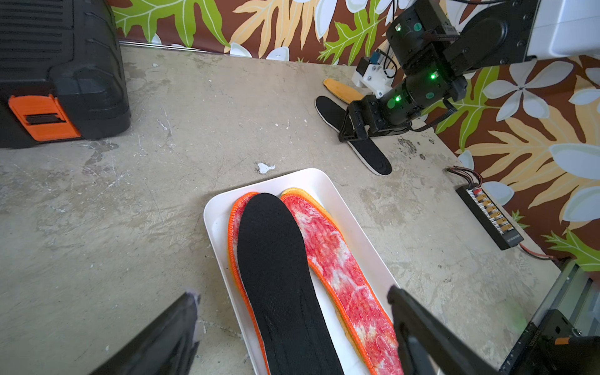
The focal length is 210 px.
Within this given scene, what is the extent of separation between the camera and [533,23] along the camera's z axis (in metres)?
0.210

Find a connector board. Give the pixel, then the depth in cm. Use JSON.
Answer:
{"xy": [489, 214], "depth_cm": 44.9}

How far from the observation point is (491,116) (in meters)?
0.561

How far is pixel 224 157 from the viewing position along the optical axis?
0.337m

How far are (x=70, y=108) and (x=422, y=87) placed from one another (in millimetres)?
442

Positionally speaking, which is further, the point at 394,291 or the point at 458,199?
the point at 458,199

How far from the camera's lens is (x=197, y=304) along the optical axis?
223 mm

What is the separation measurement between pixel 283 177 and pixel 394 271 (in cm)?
21.5

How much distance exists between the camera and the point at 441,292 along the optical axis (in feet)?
1.066

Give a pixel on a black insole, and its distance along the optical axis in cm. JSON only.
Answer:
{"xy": [275, 260], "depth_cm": 24.2}

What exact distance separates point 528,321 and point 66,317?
0.617 metres

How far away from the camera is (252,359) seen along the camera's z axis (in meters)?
0.193

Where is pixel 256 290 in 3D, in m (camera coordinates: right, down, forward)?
(-0.044, 0.105, 0.221)

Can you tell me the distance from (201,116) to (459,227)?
0.534m

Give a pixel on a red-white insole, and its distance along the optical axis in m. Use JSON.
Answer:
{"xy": [235, 221], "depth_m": 0.260}

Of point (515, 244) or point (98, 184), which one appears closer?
point (98, 184)

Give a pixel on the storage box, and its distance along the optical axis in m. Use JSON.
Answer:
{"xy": [214, 221], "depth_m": 0.259}

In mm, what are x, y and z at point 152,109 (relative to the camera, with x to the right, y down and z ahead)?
(-238, -115, 345)

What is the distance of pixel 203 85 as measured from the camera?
41.5cm

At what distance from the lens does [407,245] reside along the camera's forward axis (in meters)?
0.355

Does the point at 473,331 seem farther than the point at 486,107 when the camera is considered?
No
